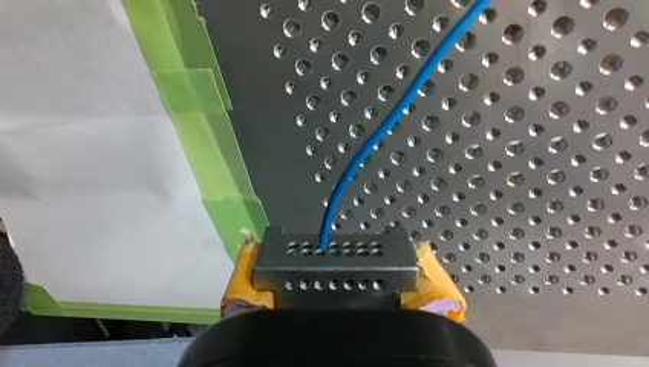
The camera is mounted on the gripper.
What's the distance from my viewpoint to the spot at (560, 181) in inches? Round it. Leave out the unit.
10
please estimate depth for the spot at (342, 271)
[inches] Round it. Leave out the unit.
4
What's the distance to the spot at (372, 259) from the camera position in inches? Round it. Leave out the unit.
4
